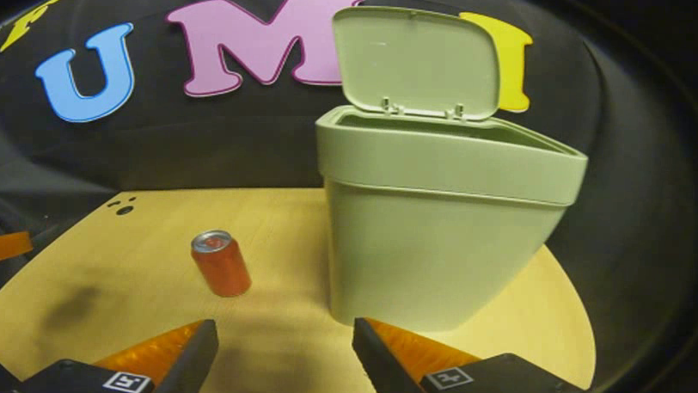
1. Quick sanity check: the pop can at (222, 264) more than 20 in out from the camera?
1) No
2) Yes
1
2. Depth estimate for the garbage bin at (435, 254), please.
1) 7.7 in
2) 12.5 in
1
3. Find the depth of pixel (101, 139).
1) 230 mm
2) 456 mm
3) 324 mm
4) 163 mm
2
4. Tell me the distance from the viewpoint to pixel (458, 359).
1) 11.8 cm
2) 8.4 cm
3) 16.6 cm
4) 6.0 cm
2
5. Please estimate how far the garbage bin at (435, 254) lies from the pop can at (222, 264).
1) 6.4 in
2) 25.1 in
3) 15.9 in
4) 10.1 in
4
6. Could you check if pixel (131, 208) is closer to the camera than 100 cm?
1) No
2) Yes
2
